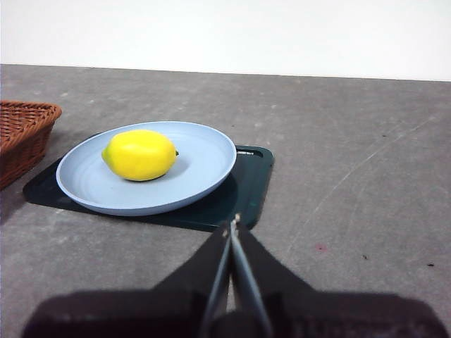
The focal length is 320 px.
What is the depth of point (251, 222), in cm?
30.8
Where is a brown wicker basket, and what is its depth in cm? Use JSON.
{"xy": [21, 129], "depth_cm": 35.9}
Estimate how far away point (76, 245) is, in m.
0.29
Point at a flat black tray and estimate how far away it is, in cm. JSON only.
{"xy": [246, 191], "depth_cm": 35.1}
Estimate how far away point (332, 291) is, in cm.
24.8
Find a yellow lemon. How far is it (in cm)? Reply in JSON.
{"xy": [139, 154], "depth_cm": 33.4}
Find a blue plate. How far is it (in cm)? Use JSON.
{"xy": [205, 158], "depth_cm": 39.5}
